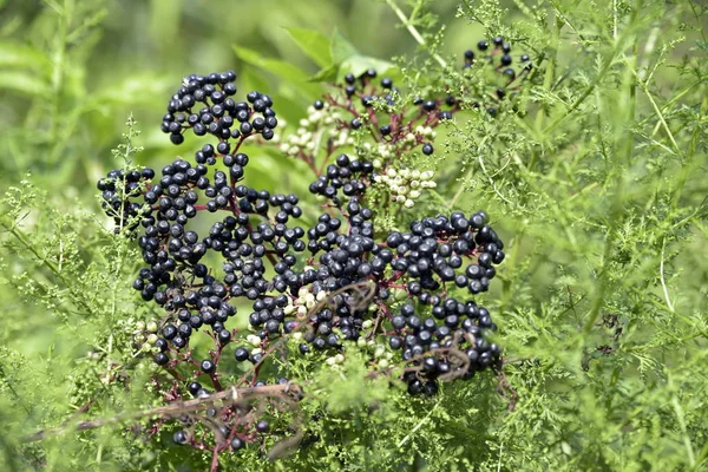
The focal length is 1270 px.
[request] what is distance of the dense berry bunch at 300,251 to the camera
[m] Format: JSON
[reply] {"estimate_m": 0.589}
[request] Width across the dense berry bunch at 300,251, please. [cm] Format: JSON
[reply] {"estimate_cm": 16.2}
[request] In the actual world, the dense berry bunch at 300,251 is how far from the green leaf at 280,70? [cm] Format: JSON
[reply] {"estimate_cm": 17.7}
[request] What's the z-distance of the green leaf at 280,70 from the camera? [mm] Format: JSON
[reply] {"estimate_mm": 732}
